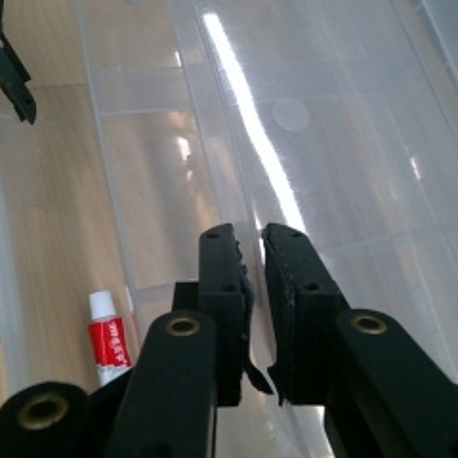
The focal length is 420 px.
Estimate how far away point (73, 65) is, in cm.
31.6
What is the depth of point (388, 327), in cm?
7.1
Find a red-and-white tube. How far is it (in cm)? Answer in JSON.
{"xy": [107, 334], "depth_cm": 24.0}
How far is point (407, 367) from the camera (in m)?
0.061
